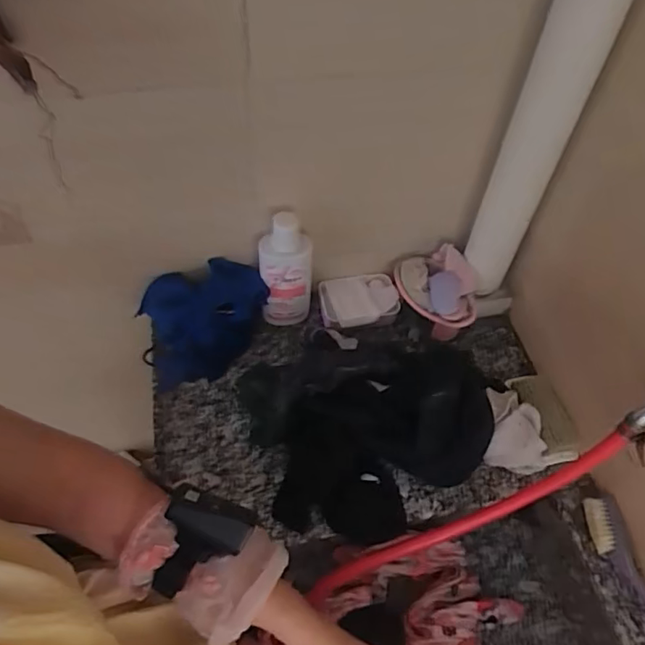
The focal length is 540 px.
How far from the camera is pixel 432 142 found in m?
0.749

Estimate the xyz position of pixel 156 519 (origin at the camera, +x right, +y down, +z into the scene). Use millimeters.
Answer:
(-139, 165, 451)

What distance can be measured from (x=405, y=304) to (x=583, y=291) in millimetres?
278

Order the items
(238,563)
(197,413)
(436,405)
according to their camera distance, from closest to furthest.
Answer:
1. (238,563)
2. (436,405)
3. (197,413)

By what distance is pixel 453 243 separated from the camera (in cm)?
89.2

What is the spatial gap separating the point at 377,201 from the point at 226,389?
0.369 m

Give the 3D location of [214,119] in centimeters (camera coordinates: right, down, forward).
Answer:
(-12.7, -24.1, 63.9)

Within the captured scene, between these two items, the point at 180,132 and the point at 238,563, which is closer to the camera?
the point at 238,563

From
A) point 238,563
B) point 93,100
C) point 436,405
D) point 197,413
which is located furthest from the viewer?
point 197,413

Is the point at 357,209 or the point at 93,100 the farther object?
the point at 357,209

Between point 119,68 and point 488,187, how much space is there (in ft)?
1.739

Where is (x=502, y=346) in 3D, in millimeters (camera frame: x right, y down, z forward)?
(297, 40, 892)

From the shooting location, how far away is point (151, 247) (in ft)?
2.492

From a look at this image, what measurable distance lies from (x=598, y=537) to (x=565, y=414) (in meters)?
0.167

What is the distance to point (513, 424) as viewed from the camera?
2.467 ft

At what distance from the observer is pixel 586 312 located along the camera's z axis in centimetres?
86.0

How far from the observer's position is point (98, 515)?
43.4 centimetres

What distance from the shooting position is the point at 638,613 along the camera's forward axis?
0.673m

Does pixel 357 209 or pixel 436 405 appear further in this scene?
pixel 357 209

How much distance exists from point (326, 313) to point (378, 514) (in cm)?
32.1

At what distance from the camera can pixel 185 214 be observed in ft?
2.389

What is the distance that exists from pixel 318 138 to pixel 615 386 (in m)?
0.624

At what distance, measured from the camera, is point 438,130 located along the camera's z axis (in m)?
0.730
